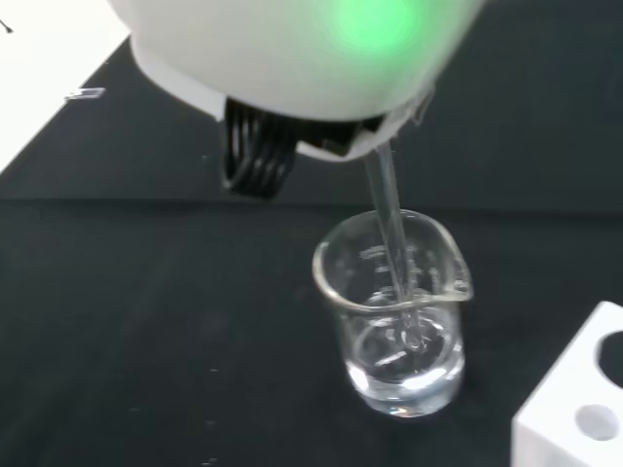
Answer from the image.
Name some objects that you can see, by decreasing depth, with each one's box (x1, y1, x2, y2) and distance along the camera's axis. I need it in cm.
small clear plastic piece: [65, 88, 106, 101], 68.7 cm
glass beaker: [312, 210, 472, 417], 32.2 cm
white rack with holes: [512, 303, 623, 467], 22.4 cm

